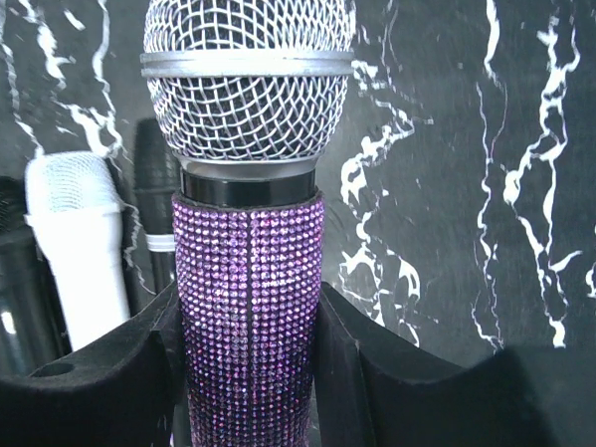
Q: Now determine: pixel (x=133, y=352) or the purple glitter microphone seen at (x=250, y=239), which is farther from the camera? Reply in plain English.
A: The purple glitter microphone seen at (x=250, y=239) is further away.
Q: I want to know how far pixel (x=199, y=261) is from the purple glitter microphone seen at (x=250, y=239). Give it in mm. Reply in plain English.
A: approx 15 millimeters
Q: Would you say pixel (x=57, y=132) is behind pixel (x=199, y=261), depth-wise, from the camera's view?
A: yes
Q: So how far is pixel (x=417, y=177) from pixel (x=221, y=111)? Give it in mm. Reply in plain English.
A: It's about 214 millimeters.
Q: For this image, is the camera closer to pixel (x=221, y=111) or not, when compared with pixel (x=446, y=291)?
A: yes
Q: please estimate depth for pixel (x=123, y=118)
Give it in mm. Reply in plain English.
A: Maybe 249 millimeters.
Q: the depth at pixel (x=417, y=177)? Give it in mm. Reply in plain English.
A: Roughly 283 millimeters.
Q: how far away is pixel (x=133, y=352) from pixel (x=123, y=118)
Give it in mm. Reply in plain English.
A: roughly 204 millimeters
